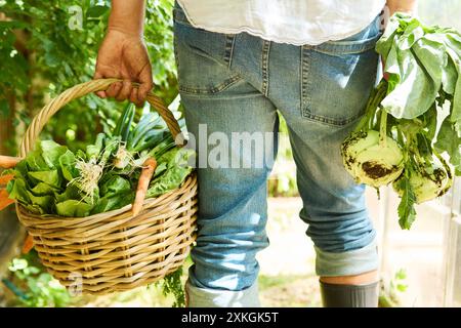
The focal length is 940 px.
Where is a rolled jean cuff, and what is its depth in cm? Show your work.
Position in the image: (221, 297)
Endpoints: (186, 296), (258, 298)
Size in the image = √((258 - 186)² + (298 - 296)²) = 72 px
True size ≈ 14.5 cm
Depth = focal length × true size / size in the image = 940 × 14.5 / 72 = 189.3 cm
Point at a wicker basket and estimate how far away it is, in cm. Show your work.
Position in the image: (113, 231)
Endpoints: (53, 99), (141, 284)
Size in the image = √((141 - 53)² + (284 - 99)²) = 205 px
True size ≈ 38.5 cm
Depth = focal length × true size / size in the image = 940 × 38.5 / 205 = 176.5 cm
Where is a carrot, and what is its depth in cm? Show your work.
Position in the image: (143, 185)
Endpoints: (133, 215), (152, 158)
Size in the image = √((152 - 133)² + (215 - 158)²) = 60 px
True size ≈ 11.2 cm
Depth = focal length × true size / size in the image = 940 × 11.2 / 60 = 175.5 cm
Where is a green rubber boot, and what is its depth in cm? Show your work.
Position in the image: (349, 295)
Endpoints: (322, 295), (377, 295)
Size in the image = 377 - 322 = 55 px
True size ≈ 12.1 cm
Depth = focal length × true size / size in the image = 940 × 12.1 / 55 = 206.8 cm
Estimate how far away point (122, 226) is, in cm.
173.0
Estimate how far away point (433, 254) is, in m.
2.421
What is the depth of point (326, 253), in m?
2.041
